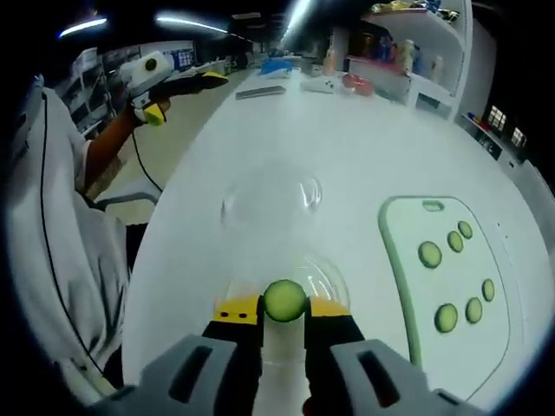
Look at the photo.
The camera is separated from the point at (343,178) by 9.0 in.
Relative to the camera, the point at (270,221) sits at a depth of 7.3 in.
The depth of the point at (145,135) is 97.4 in.
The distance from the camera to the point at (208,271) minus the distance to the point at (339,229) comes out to -1.2 in.
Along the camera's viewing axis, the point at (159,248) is 6.3 in out.
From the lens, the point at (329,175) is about 9.2 in away.
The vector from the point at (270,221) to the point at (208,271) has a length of 3.1 in.
